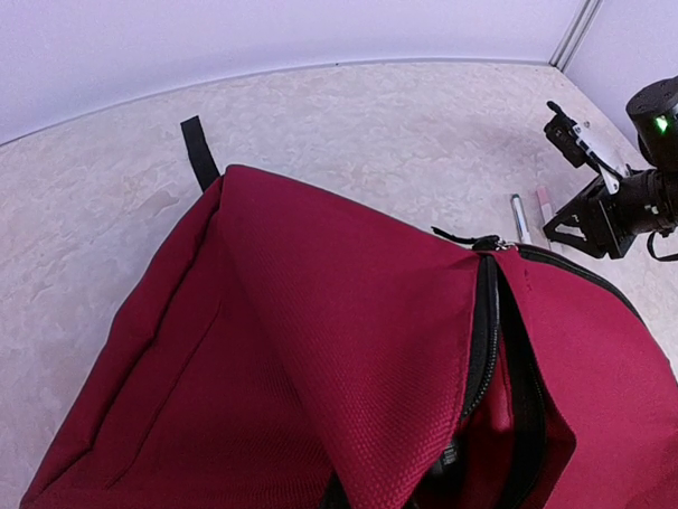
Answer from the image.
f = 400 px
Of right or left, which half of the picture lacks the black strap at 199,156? right
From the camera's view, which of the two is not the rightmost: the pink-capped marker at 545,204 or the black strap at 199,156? the black strap
